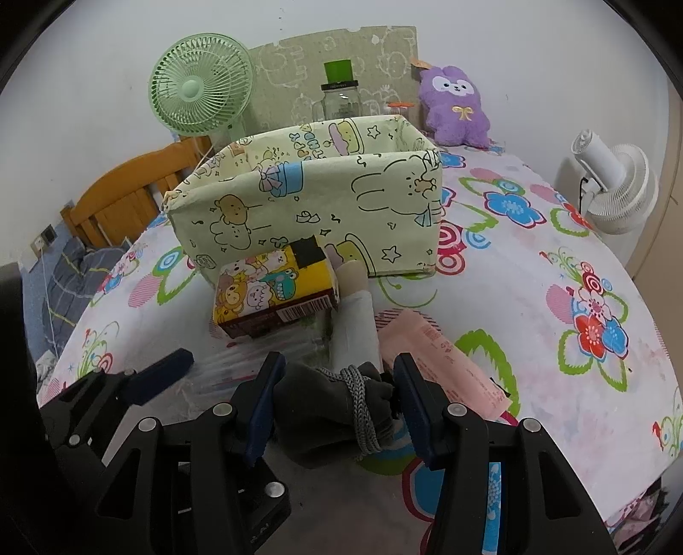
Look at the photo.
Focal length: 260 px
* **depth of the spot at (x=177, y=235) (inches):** 6.8
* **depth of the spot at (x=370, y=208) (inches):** 6.3
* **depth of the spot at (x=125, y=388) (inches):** 4.1
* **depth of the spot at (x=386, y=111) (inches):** 17.9
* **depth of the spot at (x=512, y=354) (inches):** 5.5
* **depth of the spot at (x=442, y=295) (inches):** 7.2
